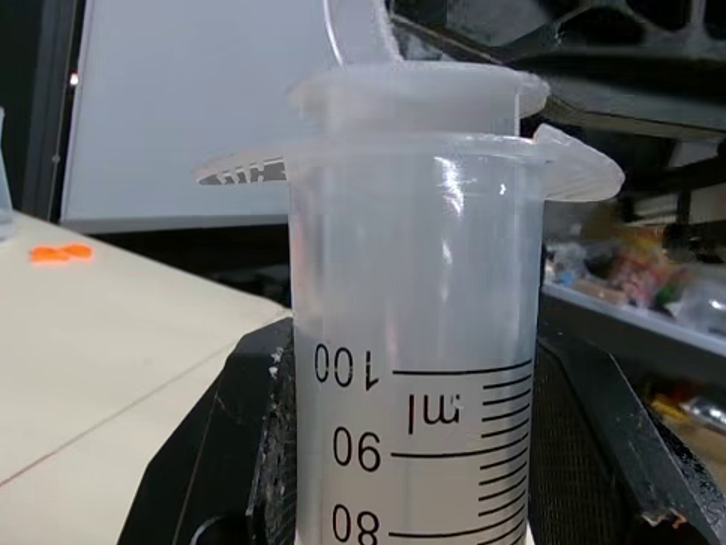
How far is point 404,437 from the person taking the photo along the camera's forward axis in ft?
0.240

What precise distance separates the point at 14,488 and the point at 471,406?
0.972 ft

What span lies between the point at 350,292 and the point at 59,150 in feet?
3.086

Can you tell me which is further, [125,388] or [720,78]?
[125,388]

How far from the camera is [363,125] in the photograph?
76 millimetres

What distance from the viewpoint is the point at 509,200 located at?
0.243ft

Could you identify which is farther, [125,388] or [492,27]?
[125,388]

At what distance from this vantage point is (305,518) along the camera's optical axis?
0.267 ft

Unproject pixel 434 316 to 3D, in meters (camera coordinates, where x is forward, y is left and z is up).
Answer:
(0.072, -0.009, -0.005)

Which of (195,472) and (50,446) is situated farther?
(50,446)

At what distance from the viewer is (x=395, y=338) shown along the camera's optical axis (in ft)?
0.238

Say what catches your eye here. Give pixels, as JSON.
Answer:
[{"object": "clear syringe", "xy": [413, 377]}]

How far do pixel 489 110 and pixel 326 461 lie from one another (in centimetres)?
5.0

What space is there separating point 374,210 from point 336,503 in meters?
0.038

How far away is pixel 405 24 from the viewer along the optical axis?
7.9 centimetres

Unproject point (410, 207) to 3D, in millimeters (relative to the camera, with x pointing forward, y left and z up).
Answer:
(72, -6, 8)

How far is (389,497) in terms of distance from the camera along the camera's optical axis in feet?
0.243

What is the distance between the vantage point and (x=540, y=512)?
0.081 metres
